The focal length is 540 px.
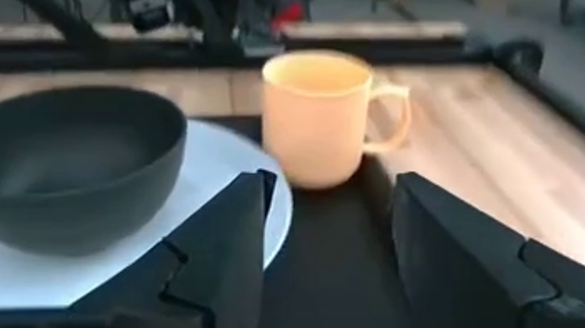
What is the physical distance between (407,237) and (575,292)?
0.04 m

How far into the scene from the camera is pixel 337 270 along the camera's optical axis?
0.37 metres

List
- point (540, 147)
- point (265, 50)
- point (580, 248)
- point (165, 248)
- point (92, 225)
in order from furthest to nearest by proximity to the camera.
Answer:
point (265, 50), point (540, 147), point (580, 248), point (92, 225), point (165, 248)

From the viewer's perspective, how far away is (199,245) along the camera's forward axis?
0.245 ft

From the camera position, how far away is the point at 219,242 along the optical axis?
2.96 inches

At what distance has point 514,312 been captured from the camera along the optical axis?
2.46 inches

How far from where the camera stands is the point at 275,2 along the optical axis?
47.2 cm

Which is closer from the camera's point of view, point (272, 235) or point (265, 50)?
point (272, 235)

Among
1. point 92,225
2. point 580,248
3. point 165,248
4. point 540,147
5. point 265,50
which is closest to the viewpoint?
point 165,248

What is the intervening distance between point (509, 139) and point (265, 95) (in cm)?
27.0

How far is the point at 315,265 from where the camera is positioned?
0.37m

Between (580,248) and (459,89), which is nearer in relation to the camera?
(580,248)

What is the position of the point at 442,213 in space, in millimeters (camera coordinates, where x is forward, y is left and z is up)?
(86, -23, -8)

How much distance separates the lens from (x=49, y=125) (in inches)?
15.54

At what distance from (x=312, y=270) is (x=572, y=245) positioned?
198 millimetres

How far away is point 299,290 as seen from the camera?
1.156ft

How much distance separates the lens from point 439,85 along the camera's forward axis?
2.182 feet

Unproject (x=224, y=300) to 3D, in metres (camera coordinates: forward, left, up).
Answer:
(0.069, 0.008, -0.017)

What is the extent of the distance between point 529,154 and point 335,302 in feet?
0.93

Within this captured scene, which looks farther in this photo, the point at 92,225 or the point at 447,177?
the point at 447,177

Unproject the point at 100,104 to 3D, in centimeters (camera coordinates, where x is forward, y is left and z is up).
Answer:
(40.7, 14.5, 4.6)

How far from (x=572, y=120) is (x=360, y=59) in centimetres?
27.1
